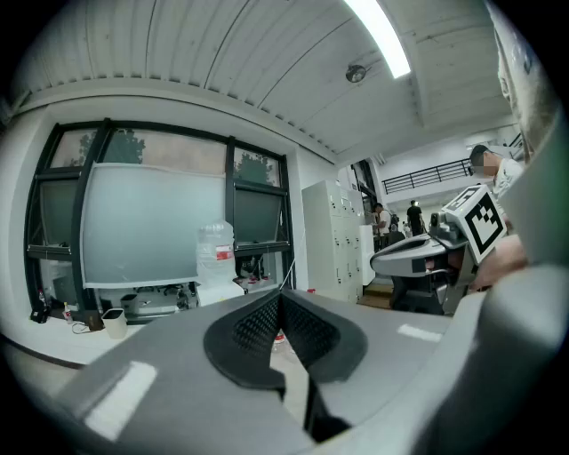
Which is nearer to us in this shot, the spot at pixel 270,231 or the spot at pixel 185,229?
the spot at pixel 185,229

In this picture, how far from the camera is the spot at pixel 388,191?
20.5 feet

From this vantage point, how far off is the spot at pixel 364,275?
6.4 feet

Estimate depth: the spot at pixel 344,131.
6.5 feet

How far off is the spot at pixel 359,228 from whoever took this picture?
6.7 feet

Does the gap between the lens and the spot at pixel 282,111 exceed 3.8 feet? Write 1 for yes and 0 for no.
1

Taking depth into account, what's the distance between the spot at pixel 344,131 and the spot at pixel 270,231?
7.2 feet

